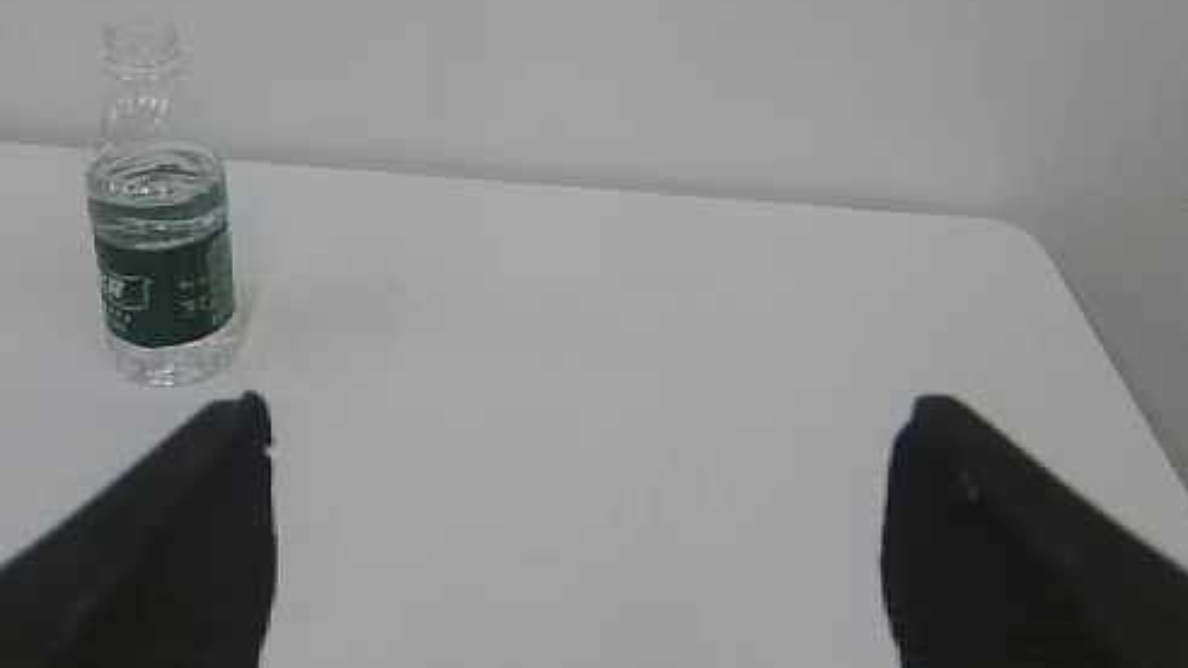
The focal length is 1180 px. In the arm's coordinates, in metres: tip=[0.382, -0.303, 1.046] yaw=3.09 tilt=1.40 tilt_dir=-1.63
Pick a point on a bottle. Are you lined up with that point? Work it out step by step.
Bottle: at (160, 219)
Spot straight below the gripper: below the image
Offset right in the image: about -0.155 m
Offset up in the image: about 0.343 m
Image right, in the arm's axes = (cos(yaw), sin(yaw)) = (cos(3.09), sin(3.09)) = (-0.999, 0.052)
Image up, in the arm's axes = (-sin(yaw), cos(yaw)) = (-0.052, -0.999)
Move = offset right * image right + offset up * image up = -0.155 * (-0.999, 0.052) + 0.343 * (-0.052, -0.999) = (0.137, -0.351) m
Goal = tip + move = (0.382, -0.303) + (0.137, -0.351) = (0.519, -0.654) m
Length of the move = sqrt(0.137^2 + (-0.351)^2) = 0.377 m
Lined up (within 0.02 m)? 0.377 >= 0.02, so no
